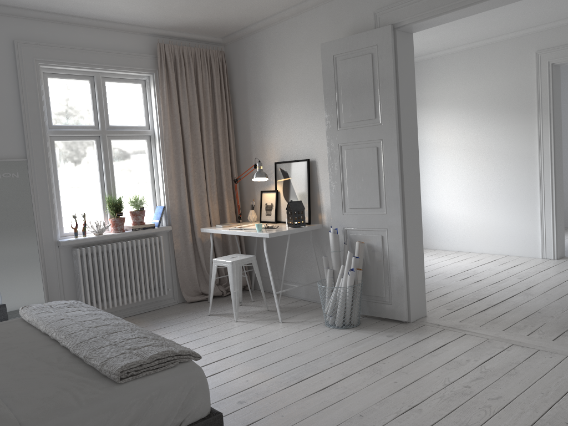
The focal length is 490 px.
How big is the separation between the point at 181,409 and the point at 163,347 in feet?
0.90

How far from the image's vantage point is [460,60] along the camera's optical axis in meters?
6.62

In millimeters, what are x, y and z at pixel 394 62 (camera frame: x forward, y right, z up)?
(3804, 856, 1151)

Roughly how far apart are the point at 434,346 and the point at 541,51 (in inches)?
166

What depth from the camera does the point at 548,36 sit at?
5.77 meters

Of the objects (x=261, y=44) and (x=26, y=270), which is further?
(x=261, y=44)

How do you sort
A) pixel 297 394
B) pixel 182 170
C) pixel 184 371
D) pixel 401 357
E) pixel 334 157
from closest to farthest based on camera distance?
pixel 184 371, pixel 297 394, pixel 401 357, pixel 334 157, pixel 182 170

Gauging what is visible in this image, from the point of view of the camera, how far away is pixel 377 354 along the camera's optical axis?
3361 millimetres

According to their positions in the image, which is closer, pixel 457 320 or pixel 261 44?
pixel 457 320

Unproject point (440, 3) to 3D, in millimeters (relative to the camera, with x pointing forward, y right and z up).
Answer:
(3483, 1106, 1475)

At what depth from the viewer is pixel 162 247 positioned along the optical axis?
4880 millimetres

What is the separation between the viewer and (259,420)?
2.58 metres

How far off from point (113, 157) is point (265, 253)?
182 cm

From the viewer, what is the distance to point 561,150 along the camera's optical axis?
5.98 metres

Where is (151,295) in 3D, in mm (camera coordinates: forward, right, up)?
(4836, -1306, -832)

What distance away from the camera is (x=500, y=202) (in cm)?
641

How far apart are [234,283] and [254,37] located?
2532mm

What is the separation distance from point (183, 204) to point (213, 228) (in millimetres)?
414

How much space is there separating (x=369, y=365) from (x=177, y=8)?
338cm

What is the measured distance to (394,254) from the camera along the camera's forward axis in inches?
156

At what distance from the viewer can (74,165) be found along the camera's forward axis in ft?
14.9

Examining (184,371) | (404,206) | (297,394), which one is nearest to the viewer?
(184,371)

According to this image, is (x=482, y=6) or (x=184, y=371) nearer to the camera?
(x=184, y=371)
